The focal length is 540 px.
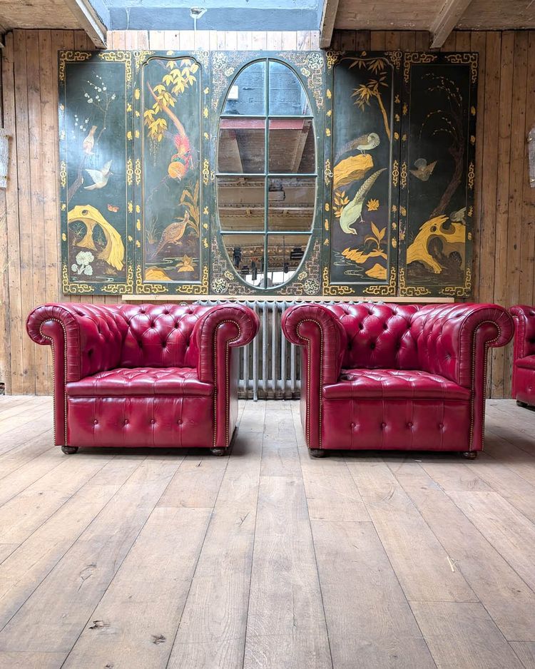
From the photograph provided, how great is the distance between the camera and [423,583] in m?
1.53

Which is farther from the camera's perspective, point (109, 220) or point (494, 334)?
point (109, 220)

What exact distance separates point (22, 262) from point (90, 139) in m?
1.25

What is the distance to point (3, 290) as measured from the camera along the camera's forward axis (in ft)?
16.0

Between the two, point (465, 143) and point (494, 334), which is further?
point (465, 143)

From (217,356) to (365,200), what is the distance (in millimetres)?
2523

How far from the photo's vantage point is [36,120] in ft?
15.8

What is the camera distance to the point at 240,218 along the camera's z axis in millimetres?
4801

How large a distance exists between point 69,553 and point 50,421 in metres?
2.33

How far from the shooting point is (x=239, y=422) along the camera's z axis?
3.86 metres

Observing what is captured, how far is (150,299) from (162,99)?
1.76m

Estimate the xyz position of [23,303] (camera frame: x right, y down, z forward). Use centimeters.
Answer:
(-220, -28, 489)

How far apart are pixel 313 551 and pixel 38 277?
402cm

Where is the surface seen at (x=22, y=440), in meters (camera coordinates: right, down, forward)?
(-1.47, 0.63, 3.24)

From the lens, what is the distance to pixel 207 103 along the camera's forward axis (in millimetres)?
4762

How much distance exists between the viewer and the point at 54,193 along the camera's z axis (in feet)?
15.9

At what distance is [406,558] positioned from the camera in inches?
66.4

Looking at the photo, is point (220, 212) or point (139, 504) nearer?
point (139, 504)

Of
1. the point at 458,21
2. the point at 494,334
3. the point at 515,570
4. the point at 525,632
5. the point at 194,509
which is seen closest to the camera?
the point at 525,632

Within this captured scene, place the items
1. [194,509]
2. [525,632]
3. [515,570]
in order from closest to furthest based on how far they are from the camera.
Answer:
[525,632] < [515,570] < [194,509]

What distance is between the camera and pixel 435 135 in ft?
15.6

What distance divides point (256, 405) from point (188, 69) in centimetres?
298

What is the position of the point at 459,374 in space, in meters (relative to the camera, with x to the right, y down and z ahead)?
(1.02, 0.21, 2.88)
